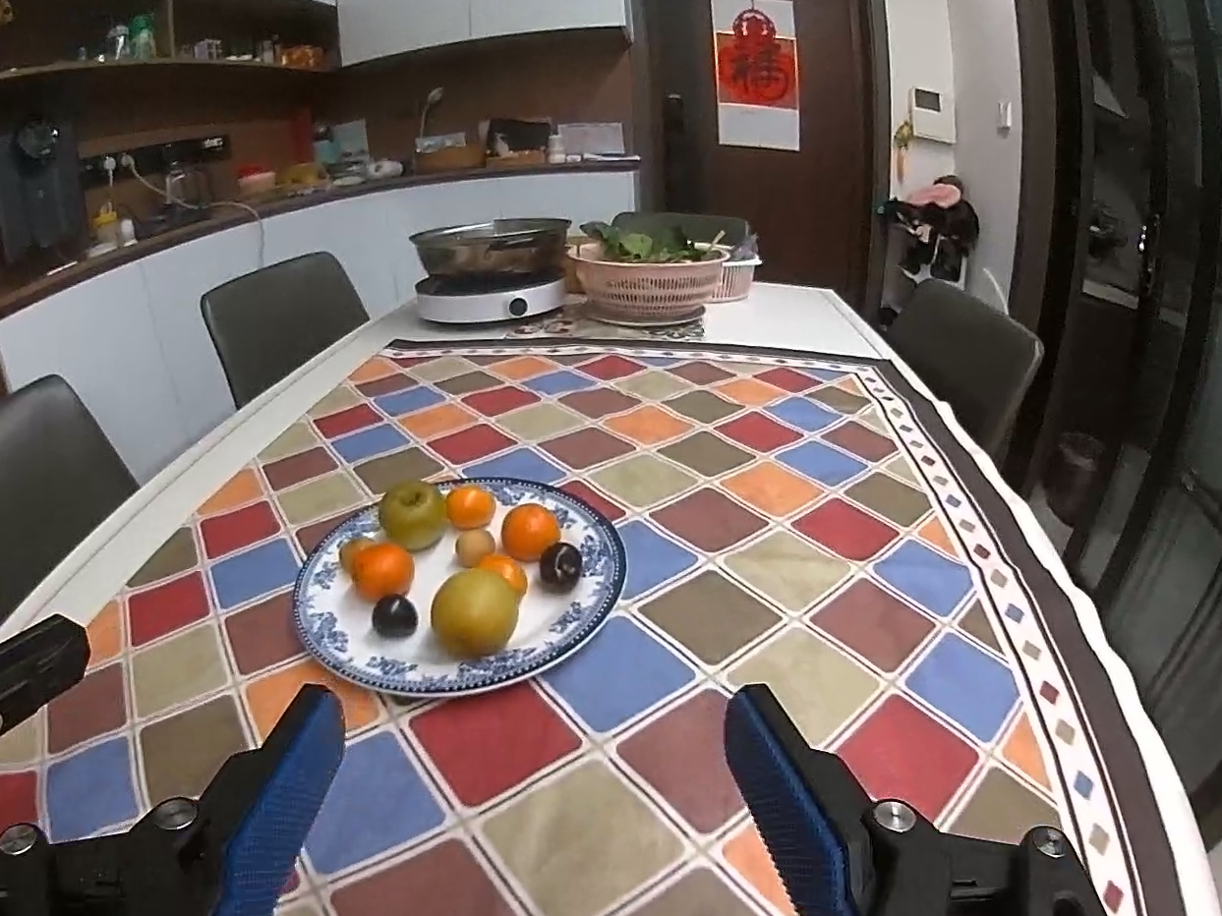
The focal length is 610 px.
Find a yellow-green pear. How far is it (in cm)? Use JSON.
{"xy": [474, 612], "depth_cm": 31.7}
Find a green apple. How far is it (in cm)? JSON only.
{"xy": [413, 512], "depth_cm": 39.9}
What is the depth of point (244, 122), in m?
1.582
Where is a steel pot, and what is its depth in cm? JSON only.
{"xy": [492, 261], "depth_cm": 82.8}
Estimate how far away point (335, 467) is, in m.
0.548
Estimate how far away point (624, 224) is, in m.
1.349
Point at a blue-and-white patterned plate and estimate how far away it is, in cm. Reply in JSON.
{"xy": [329, 625], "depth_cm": 35.2}
